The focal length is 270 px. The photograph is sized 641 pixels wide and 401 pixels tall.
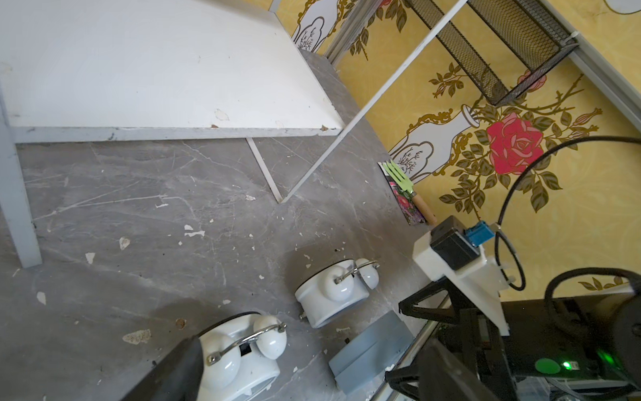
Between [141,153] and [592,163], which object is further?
[592,163]

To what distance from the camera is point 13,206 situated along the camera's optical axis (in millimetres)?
151

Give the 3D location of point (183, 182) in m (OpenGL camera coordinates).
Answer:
(-0.180, 0.022, -0.338)

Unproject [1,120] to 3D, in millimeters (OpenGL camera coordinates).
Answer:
(-142, 33, -111)

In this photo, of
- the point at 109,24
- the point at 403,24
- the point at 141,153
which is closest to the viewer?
the point at 109,24

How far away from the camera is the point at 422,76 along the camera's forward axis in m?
0.756

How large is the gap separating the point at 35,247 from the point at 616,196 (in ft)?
2.908

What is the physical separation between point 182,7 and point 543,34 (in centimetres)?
60.5

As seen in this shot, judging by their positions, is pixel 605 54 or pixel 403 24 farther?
pixel 403 24

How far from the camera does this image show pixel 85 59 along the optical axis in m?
0.160

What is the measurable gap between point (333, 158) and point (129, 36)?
428mm

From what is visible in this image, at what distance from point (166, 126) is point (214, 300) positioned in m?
0.192

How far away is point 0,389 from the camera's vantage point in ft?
0.571

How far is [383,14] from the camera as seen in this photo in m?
0.798

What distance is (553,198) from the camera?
622 millimetres

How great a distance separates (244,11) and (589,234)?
2.511 feet

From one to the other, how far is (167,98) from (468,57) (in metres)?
0.710

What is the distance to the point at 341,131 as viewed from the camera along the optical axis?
1.057ft

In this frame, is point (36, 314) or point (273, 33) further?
point (273, 33)

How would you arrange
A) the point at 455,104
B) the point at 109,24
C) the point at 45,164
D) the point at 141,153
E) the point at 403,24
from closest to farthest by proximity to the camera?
the point at 109,24, the point at 45,164, the point at 141,153, the point at 455,104, the point at 403,24

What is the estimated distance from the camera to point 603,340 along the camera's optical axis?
202mm

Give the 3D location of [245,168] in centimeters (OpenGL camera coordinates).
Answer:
(-11.9, 4.7, -41.5)

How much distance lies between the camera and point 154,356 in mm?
235
